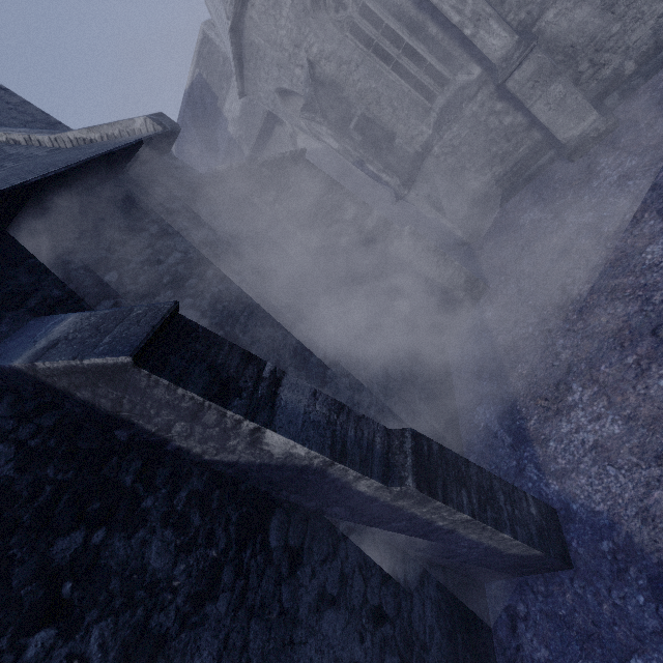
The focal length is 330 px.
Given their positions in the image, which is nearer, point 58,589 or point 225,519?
point 58,589

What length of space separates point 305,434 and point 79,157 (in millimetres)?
4608

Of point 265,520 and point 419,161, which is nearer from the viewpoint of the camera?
point 265,520

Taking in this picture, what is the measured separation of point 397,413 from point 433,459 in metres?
2.00

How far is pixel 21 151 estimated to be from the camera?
5.74 m

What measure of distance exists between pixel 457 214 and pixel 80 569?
952 centimetres

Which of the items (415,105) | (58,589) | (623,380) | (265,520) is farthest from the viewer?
(415,105)

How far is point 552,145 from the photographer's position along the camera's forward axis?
7688mm

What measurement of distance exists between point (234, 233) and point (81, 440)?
13.1 feet

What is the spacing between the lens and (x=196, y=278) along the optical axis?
471 cm

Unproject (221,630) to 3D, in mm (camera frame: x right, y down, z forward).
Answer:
(-875, 2370, 2629)

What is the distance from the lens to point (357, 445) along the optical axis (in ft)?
10.1

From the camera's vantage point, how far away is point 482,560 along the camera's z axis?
12.4 ft

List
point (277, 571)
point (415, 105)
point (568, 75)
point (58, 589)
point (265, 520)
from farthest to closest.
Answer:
point (415, 105)
point (568, 75)
point (265, 520)
point (277, 571)
point (58, 589)

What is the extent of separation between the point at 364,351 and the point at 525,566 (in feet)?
11.4

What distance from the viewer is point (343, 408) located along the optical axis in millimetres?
3252

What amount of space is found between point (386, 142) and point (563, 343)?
20.7 feet

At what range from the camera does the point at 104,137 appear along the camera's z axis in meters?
5.78

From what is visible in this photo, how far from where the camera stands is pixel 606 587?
3232 mm

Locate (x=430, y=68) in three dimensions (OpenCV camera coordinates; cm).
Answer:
(228, -604, 763)

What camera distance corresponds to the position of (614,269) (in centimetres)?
489

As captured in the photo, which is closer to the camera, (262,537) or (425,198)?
(262,537)

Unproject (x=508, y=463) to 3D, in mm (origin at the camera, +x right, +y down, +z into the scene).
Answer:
(2556, 1911, 4797)
